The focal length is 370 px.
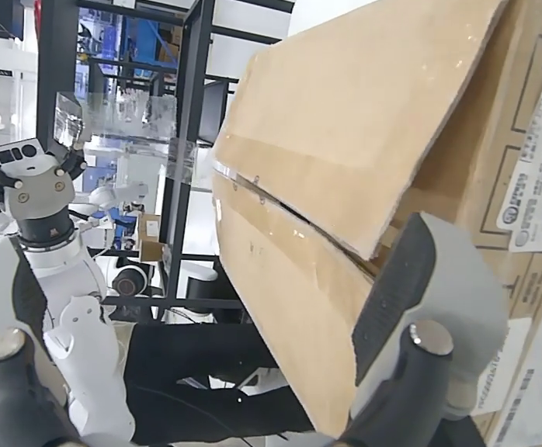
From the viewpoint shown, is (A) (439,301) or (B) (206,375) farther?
(B) (206,375)

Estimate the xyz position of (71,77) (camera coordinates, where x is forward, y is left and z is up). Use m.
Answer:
(0.912, 0.526, 0.379)

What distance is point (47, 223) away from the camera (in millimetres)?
388

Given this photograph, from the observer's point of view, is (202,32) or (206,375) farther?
(206,375)

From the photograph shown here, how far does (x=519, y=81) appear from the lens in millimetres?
130

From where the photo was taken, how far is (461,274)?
86 mm

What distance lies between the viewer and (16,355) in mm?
70

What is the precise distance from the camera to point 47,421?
0.06 m

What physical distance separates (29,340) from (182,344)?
39.12 inches

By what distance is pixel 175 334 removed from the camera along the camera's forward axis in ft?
3.33

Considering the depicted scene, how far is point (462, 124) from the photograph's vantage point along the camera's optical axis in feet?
0.47

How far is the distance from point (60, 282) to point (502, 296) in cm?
44.6

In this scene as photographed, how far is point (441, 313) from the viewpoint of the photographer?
8.2cm

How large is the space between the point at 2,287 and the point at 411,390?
0.09 metres

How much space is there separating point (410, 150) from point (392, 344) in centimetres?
8.4

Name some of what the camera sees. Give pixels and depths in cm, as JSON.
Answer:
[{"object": "box", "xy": [360, 102], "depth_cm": 17.7}]

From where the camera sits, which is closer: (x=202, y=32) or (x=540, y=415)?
(x=540, y=415)

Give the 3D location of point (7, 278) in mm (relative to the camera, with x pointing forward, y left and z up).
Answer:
(89, 66, -15)
